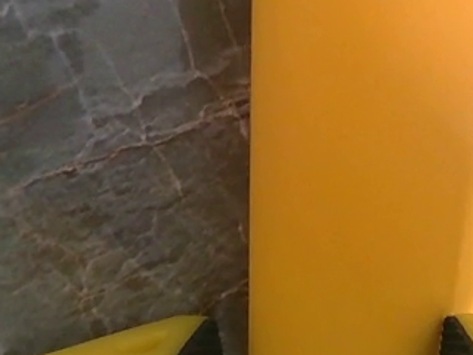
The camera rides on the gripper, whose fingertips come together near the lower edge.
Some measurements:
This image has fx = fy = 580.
- How far in the gripper's pointing direction does the strip at (438, 64) lie beyond the fingertips? Measure in cm. Digits only.
= 1.6
- Say the move that gets the fingers lined up with the strip at (438, 64). Measure in cm.
= right 1.7, then up 4.1
